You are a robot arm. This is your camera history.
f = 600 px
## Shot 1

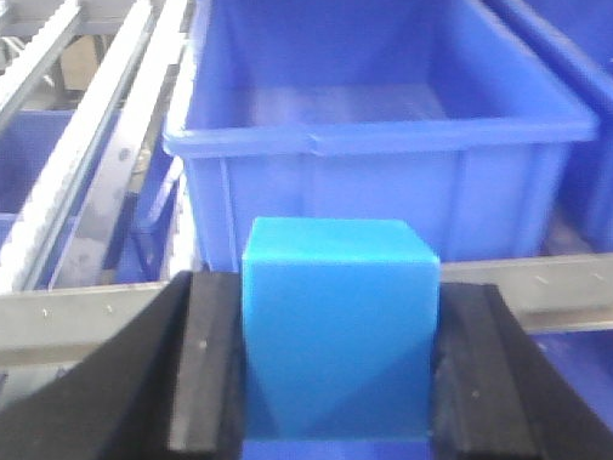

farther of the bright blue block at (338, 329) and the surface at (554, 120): the surface at (554, 120)
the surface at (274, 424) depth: 0.112 m
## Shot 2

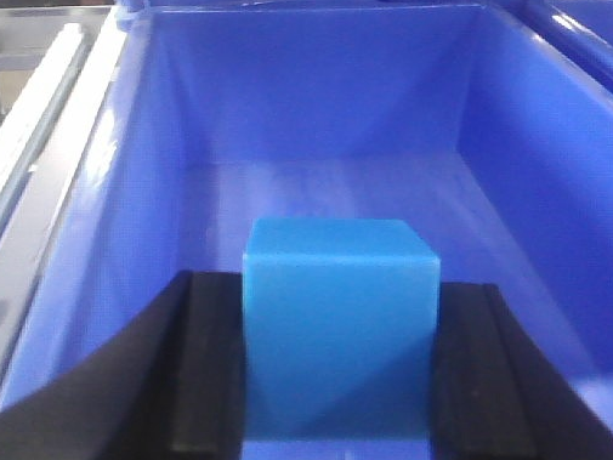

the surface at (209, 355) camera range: 0.094 m
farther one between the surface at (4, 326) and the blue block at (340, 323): the surface at (4, 326)
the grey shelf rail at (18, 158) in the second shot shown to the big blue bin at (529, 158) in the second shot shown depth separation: 0.191 m
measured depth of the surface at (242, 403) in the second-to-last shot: 0.107 m
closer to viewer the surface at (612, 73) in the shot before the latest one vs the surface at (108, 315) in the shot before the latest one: the surface at (108, 315) in the shot before the latest one
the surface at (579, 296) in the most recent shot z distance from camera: 0.457 m
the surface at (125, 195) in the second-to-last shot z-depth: 0.696 m
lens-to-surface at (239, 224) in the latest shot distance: 0.572 m
